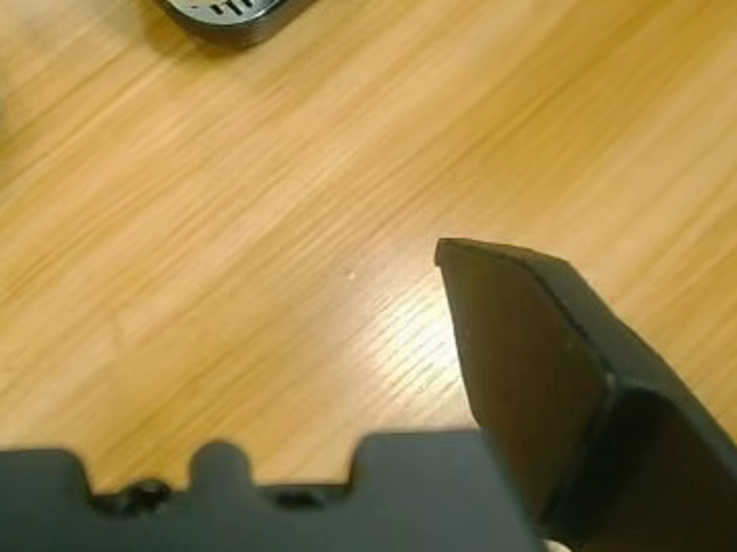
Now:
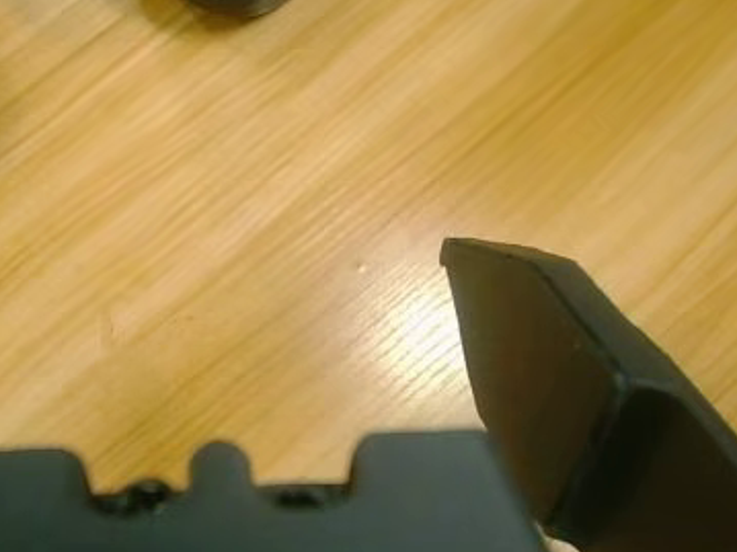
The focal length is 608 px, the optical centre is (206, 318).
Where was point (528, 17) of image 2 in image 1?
[505, 41]
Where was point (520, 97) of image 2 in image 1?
[498, 115]
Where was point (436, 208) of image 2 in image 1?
[420, 218]
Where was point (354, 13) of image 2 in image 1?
[342, 40]
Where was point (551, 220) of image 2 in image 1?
[528, 228]
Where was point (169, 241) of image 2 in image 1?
[173, 251]
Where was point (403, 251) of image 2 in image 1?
[390, 258]
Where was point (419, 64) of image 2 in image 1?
[404, 86]
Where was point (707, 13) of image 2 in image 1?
[674, 34]
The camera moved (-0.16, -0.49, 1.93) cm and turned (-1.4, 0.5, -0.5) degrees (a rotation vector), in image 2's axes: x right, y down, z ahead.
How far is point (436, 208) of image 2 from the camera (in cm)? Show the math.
Match in image 1: (420, 218)
Lens distortion: small
Without the rotation = (420, 218) rotated by (1.4, -0.5, 0.5) degrees = (416, 205)
Shift in x = 416 − 436 = -20 px
Pixels from centre = 416 − 206 = 210 px
Depth = (focal length × move right − pixels from centre × move ahead) ÷ shift = (608 × (-0.16) − 210 × 1.93) ÷ (-20) = (-97.28 − 405.3) ÷ (-20) = -502.58 ÷ (-20) = 25.1 cm
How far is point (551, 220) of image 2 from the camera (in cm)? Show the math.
Match in image 1: (528, 228)
Lens distortion: small
Without the rotation = (528, 228) rotated by (1.4, -0.5, 0.5) degrees = (523, 216)
Shift in x = 523 − 551 = -28 px
Pixels from centre = 523 − 206 = 317 px
Depth = (focal length × move right − pixels from centre × move ahead) ÷ shift = (608 × (-0.16) − 317 × 1.93) ÷ (-28) = (-97.28 − 611.81) ÷ (-28) = -709.09 ÷ (-28) = 25.3 cm
